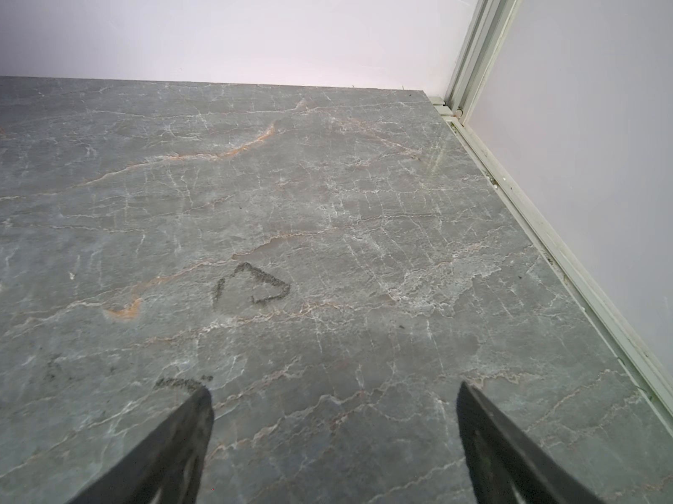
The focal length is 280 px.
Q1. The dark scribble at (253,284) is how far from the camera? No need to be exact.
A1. 0.19 m

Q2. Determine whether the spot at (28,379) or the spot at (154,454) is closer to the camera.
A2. the spot at (154,454)

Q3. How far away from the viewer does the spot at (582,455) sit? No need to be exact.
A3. 0.15 m

